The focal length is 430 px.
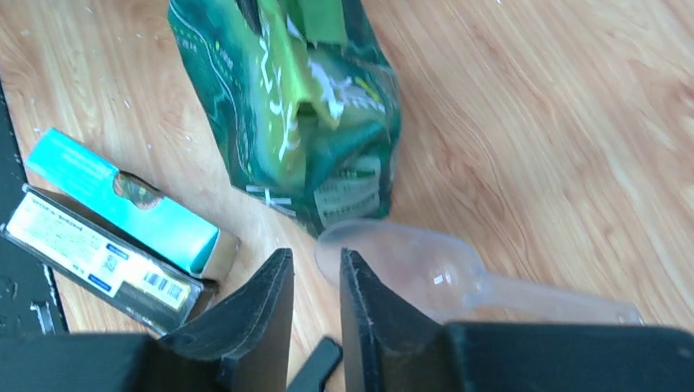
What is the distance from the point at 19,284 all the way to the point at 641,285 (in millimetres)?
522

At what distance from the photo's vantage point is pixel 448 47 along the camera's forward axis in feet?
1.279

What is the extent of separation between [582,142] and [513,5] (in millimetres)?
138

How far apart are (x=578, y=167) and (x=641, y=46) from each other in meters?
0.120

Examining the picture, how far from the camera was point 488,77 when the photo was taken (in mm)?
380

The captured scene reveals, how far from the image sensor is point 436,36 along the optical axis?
15.49 inches

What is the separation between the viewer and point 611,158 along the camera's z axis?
13.98 inches

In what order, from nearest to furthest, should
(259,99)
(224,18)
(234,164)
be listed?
(259,99)
(224,18)
(234,164)

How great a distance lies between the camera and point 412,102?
38.0 cm

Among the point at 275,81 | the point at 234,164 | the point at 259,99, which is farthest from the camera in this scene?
the point at 234,164

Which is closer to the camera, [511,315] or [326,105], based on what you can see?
[326,105]

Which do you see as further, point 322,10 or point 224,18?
point 224,18

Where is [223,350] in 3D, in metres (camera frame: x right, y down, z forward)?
(-0.020, 0.025, 0.067)

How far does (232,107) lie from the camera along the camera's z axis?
271 millimetres

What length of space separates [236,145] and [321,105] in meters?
0.114

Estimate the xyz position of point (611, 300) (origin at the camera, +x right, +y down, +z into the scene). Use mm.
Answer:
(194, 77, 324)

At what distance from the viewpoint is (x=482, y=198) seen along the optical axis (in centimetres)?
35.6

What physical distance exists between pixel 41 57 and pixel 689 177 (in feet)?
1.977

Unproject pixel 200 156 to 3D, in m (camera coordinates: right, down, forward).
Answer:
(-0.135, -0.036, 0.385)

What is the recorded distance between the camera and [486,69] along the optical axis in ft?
1.253

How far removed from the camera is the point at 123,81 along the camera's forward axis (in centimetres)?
41.0

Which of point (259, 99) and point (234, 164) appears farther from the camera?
point (234, 164)

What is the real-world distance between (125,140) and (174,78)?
77 mm
